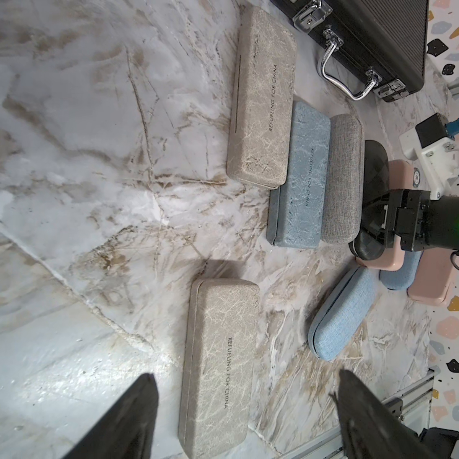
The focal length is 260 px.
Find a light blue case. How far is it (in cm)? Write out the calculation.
Pixel: (342, 313)
Edges: (315, 354), (370, 270)
Apparent size = √((370 - 315)² + (354 - 270)²) = 100 px
Physical size ≈ 15.2 cm
Depth = focal length × physical size / apparent size = 260 × 15.2 / 100 = 39.5 cm
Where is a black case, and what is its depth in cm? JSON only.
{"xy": [380, 29], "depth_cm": 34.0}
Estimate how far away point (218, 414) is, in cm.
24.8
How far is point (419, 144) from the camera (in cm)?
30.0
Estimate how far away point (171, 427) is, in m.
0.256
